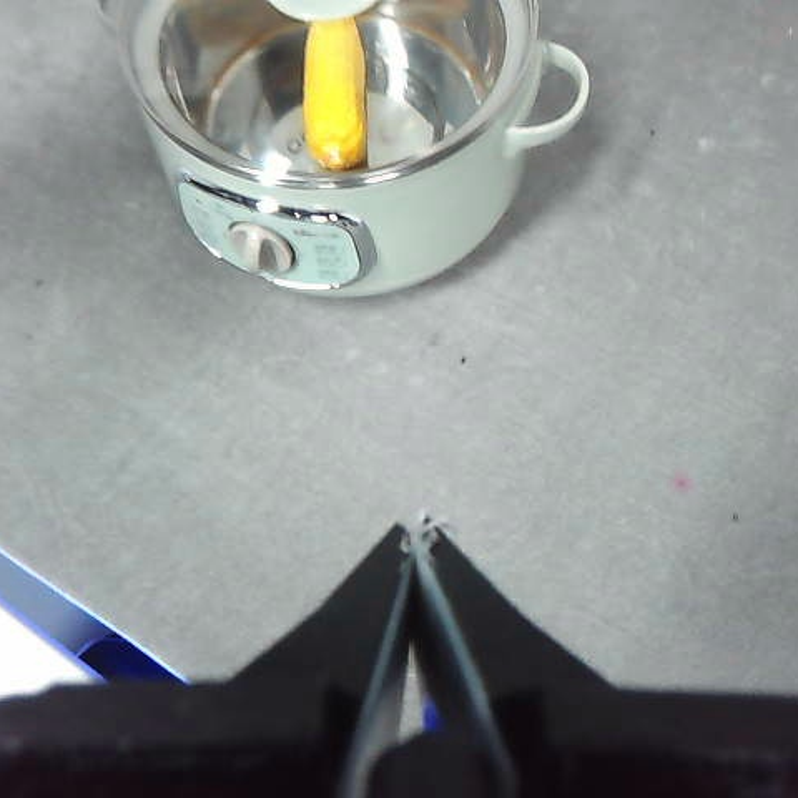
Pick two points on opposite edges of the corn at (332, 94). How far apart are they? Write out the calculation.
Actual size ≈ 3.8 cm
Endpoints: (305, 94), (364, 94)
Size in pixels = 364 - 305 = 59 px
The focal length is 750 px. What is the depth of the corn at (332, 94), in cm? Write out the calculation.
Depth = focal length * actual size / size in pixels = 750 * 3.8 / 59 = 48.3 cm
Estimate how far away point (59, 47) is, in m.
0.597
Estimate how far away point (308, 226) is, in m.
0.407
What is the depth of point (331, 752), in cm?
6.0
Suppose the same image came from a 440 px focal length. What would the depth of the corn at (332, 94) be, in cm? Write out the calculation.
Depth = focal length * actual size / size in pixels = 440 * 3.8 / 59 = 28.3 cm
